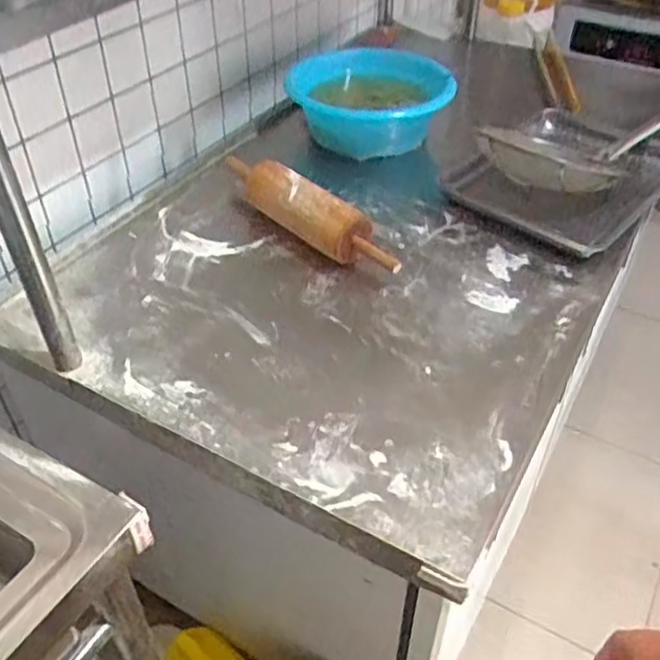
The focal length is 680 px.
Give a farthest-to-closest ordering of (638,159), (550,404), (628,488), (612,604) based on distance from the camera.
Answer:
(628,488)
(612,604)
(638,159)
(550,404)

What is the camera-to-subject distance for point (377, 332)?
1033 millimetres

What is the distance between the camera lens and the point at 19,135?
115.3cm

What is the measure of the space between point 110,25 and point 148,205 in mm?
320

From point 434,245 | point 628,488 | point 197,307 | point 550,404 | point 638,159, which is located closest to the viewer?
point 550,404

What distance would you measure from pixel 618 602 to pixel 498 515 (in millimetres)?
1101

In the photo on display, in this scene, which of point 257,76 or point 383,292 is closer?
point 383,292

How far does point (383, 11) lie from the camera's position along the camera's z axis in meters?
2.204

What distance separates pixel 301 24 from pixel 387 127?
0.644 metres

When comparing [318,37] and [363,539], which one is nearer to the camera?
[363,539]

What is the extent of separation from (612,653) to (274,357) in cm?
54.4

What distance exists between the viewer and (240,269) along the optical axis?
45.55 inches

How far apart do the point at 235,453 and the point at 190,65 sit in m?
0.986

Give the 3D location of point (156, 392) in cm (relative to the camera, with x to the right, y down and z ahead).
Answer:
(-23.7, 8.6, 93.5)

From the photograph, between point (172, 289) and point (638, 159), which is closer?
point (172, 289)

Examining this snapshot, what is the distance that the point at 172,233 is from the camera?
1232mm

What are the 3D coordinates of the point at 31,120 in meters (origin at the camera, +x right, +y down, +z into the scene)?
(-0.502, -0.352, 1.158)

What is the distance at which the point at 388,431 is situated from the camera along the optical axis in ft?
2.855

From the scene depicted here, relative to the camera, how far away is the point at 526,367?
96.6 centimetres

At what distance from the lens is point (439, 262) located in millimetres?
1152

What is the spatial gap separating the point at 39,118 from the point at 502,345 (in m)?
0.858

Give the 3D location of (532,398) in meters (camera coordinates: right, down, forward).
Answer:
(0.270, 0.091, 0.911)

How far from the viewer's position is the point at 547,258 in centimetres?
116.3
